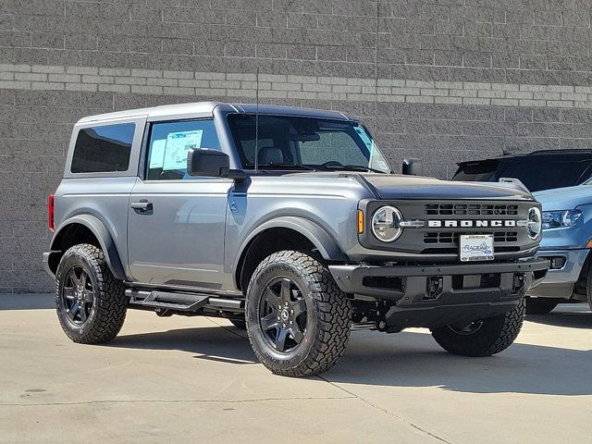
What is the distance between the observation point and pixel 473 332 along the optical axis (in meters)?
8.18

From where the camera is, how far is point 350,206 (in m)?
6.75

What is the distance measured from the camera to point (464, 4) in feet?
48.7

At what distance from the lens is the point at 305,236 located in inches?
276

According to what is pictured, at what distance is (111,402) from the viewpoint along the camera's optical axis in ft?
20.1

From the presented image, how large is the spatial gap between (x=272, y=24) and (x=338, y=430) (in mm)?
9511

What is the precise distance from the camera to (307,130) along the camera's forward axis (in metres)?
8.34

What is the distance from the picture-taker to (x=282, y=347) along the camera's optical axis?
7117 millimetres

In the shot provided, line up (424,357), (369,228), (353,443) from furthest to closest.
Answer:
(424,357) > (369,228) > (353,443)

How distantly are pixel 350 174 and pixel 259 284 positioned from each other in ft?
3.22

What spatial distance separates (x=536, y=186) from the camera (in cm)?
1100

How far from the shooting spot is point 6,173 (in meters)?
13.4

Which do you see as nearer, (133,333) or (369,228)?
(369,228)

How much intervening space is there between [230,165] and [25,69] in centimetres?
667

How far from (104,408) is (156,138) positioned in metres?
3.13

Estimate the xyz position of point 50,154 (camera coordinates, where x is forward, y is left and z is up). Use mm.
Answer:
(13531, 3175, 879)

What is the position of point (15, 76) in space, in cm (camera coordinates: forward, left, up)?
(1345, 361, 187)

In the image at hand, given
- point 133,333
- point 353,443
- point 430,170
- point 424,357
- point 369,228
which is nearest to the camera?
point 353,443

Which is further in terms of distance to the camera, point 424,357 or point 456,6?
point 456,6

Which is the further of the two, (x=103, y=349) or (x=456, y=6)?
(x=456, y=6)

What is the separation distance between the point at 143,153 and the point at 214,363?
1.94 meters

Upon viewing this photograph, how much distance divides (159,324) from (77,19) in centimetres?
503

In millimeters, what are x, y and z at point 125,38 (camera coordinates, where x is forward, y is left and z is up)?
(13766, 2245, 2415)
